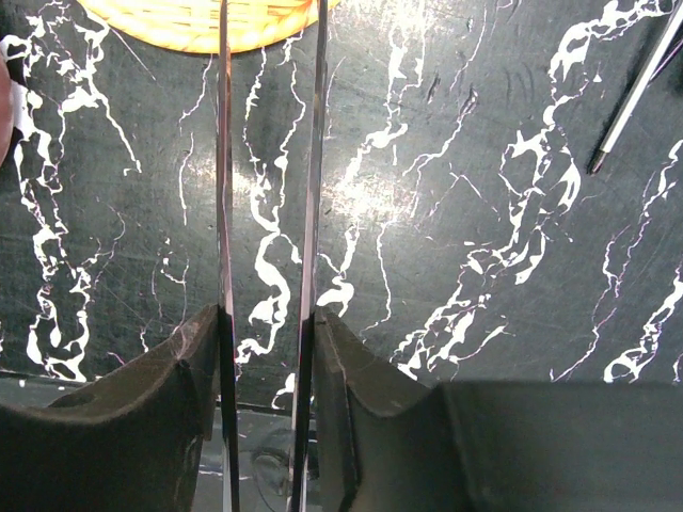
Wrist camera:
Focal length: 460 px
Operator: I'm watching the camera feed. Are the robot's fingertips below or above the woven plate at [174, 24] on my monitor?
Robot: Below.
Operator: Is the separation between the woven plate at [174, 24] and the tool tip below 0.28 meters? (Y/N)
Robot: Y.
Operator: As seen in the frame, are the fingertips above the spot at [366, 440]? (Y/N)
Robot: Y.
